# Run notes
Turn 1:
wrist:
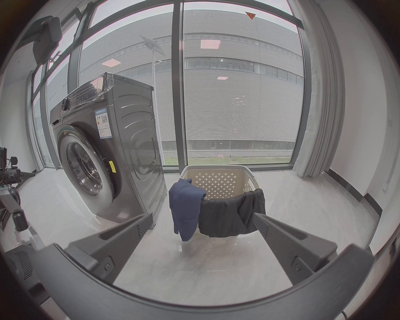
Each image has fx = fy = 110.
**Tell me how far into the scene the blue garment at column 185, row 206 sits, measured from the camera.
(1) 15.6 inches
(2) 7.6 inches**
1

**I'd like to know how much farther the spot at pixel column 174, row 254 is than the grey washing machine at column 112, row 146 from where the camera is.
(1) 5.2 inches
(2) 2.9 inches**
1

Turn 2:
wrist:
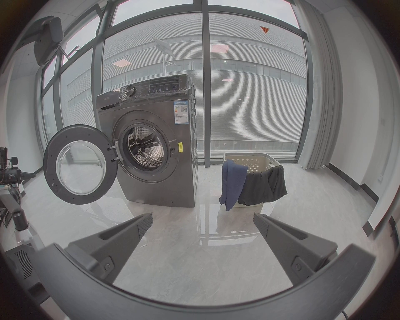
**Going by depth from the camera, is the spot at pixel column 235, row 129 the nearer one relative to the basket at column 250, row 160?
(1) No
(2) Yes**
1

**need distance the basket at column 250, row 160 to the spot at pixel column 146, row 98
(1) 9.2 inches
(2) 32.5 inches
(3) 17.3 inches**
2

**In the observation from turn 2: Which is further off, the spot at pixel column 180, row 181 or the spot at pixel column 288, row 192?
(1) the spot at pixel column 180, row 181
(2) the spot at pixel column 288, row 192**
2

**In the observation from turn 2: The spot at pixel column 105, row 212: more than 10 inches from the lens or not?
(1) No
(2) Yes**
2

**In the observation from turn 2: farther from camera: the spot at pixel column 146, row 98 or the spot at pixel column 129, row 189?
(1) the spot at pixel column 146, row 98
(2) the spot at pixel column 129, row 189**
2

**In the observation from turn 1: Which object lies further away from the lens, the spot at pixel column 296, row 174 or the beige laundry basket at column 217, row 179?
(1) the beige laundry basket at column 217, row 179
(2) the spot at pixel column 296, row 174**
2

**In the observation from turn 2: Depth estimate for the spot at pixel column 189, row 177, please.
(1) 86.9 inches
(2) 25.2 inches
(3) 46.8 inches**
2

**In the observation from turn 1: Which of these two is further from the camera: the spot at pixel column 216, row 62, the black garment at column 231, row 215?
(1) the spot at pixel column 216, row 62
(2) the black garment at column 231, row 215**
1

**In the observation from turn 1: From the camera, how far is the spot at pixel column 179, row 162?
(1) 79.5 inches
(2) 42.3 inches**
2

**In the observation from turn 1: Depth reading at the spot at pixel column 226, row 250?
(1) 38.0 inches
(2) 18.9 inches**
2

